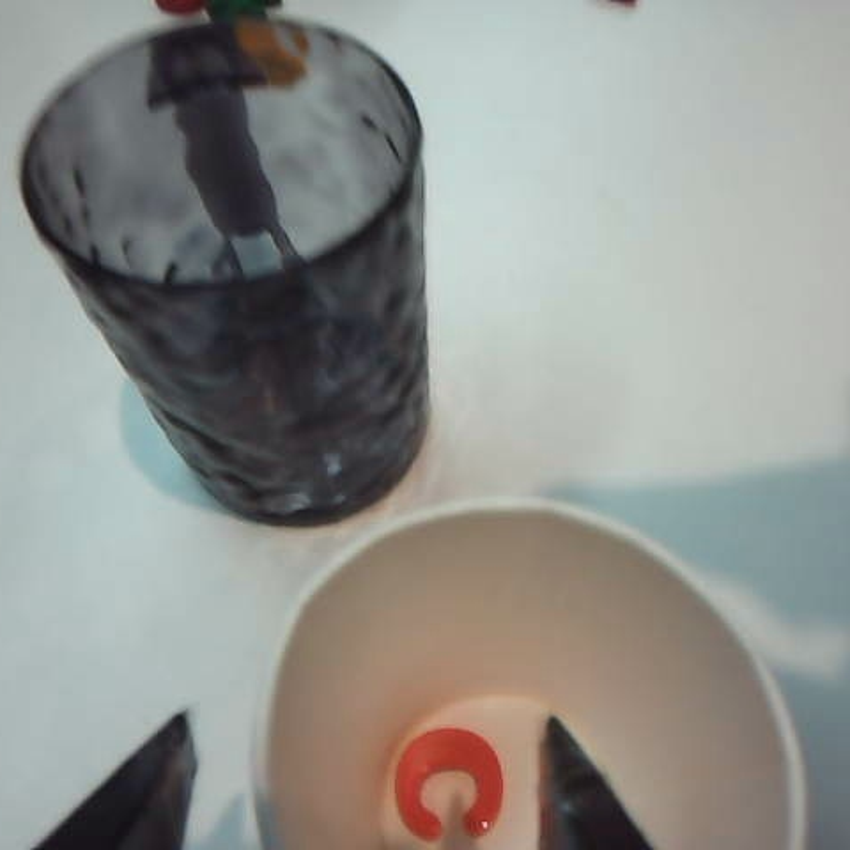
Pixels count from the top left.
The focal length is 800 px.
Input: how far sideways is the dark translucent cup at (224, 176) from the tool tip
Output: left 4.8 cm
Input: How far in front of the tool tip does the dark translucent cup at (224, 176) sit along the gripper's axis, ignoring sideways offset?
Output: approximately 14.6 cm
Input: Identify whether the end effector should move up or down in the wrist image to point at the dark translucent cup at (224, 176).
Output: up
